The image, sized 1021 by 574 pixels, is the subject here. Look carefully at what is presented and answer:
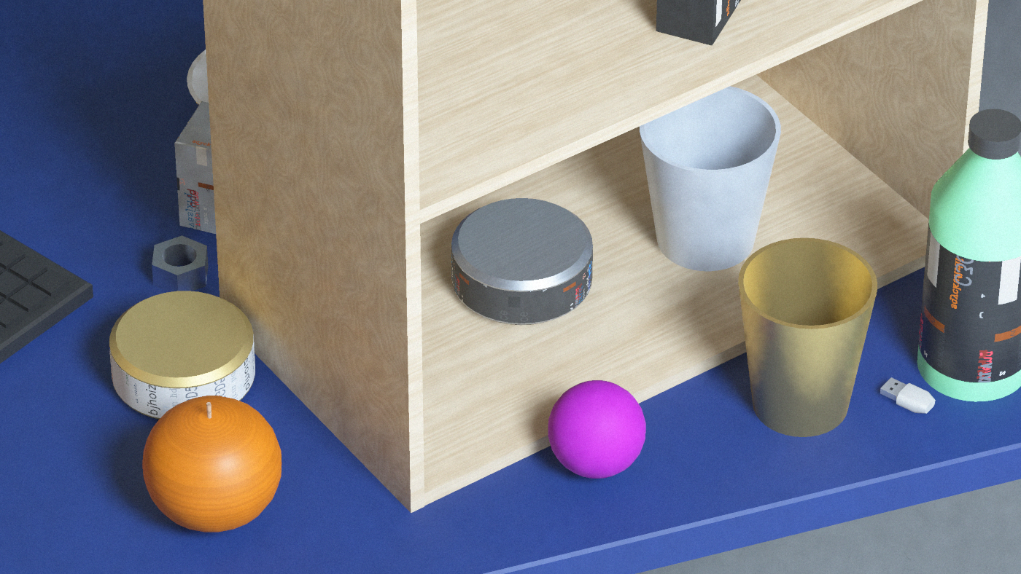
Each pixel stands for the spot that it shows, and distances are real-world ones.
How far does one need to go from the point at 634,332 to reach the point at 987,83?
4.687ft

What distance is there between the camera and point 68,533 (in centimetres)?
251.5

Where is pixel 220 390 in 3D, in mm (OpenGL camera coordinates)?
(-170, -60, -2575)

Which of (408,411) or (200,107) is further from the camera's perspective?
(200,107)

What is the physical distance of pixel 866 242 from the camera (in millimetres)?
2694

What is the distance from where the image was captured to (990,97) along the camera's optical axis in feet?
13.065

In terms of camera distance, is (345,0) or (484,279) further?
(484,279)

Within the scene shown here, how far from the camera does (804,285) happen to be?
258.0cm

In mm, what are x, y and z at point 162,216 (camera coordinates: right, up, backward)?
(-215, 44, -2727)

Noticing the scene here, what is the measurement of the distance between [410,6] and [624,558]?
0.395 m

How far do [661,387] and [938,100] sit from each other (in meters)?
0.245

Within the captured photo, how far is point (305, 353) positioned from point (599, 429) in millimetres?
185

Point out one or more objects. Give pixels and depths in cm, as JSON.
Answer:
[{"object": "cup", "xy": [804, 331], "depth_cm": 250.7}, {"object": "can", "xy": [181, 351], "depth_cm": 258.0}]

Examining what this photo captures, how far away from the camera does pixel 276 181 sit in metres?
2.508

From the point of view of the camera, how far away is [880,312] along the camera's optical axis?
2.661m

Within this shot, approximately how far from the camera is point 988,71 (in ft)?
13.160

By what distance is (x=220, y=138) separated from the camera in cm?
255.1

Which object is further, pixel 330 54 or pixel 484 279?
pixel 484 279
